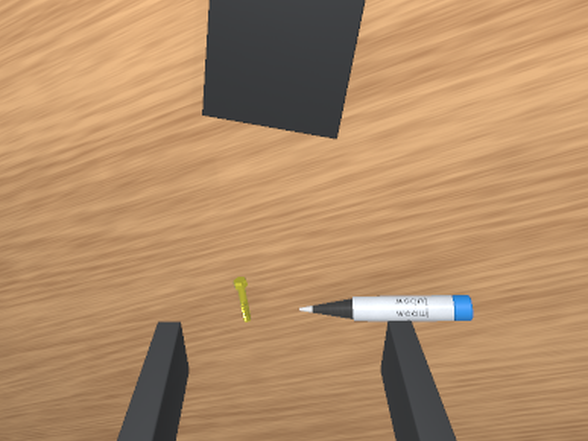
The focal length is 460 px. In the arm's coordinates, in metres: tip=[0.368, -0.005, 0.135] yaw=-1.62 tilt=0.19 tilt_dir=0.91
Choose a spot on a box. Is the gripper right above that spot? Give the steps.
Box: at (280, 46)
Where the gripper would land: (321, 155)
Gap right in the image: about -0.022 m
Gap up in the image: about 0.070 m
Image right, in the arm's axes = (cos(yaw), sin(yaw)) = (cos(-1.62), sin(-1.62)) = (-0.049, -0.999)
Image up, in the arm's axes = (-sin(yaw), cos(yaw)) = (0.999, -0.049)
Move = gap right * image right + gap up * image up = -0.022 * (-0.049, -0.999) + 0.070 * (0.999, -0.049) = (0.071, 0.019) m
Target = tip + move = (0.368, -0.005) + (0.071, 0.019) = (0.439, 0.014) m
Distance to move = sqrt(0.071^2 + 0.019^2) = 0.073 m
Lined up (within 0.02 m)? 0.073 >= 0.02, so no
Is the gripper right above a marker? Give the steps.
Marker: at (398, 307)
Where the gripper would land: (321, 155)
Gap right in the image: about 0.056 m
Gap up in the image: about -0.102 m
Image right, in the arm's axes = (cos(yaw), sin(yaw)) = (cos(-1.62), sin(-1.62)) = (-0.049, -0.999)
Image up, in the arm's axes = (-sin(yaw), cos(yaw)) = (0.999, -0.049)
Move = gap right * image right + gap up * image up = 0.056 * (-0.049, -0.999) + (-0.102) * (0.999, -0.049) = (-0.105, -0.051) m
Target = tip + move = (0.368, -0.005) + (-0.105, -0.051) = (0.263, -0.056) m
Distance to move = sqrt((-0.105)^2 + (-0.051)^2) = 0.117 m
Lined up (within 0.02 m)? 0.117 >= 0.02, so no
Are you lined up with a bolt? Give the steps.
Bolt: at (243, 298)
Where the gripper would land: (321, 155)
Gap right in the image: about -0.054 m
Gap up in the image: about -0.114 m
Image right, in the arm's axes = (cos(yaw), sin(yaw)) = (cos(-1.62), sin(-1.62)) = (-0.049, -0.999)
Image up, in the arm's axes = (-sin(yaw), cos(yaw)) = (0.999, -0.049)
Move = gap right * image right + gap up * image up = -0.054 * (-0.049, -0.999) + (-0.114) * (0.999, -0.049) = (-0.111, 0.060) m
Target = tip + move = (0.368, -0.005) + (-0.111, 0.060) = (0.257, 0.055) m
Distance to move = sqrt((-0.111)^2 + 0.060^2) = 0.126 m
Lined up (within 0.02 m)? 0.126 >= 0.02, so no
